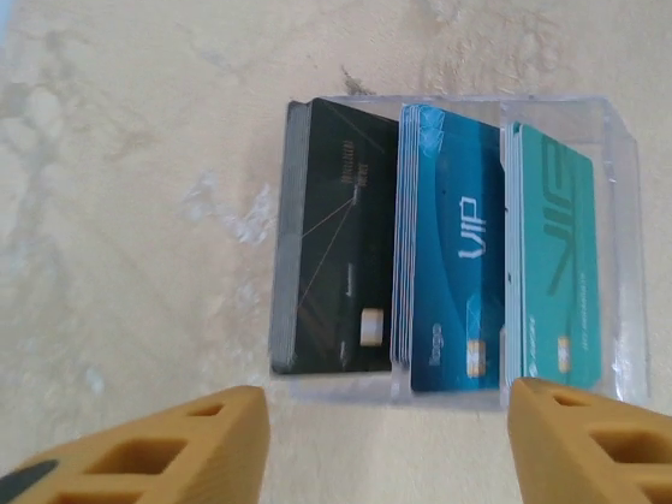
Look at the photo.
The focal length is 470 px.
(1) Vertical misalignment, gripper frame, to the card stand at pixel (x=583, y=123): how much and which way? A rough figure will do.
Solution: up: 25 millimetres
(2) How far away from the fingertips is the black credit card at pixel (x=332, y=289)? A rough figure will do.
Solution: 61 millimetres
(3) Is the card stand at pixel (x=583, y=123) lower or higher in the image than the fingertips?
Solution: higher
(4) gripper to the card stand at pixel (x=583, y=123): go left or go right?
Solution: right
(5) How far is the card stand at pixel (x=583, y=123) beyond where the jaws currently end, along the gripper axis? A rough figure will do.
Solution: 130 millimetres
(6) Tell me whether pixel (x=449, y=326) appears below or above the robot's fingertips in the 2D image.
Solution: above
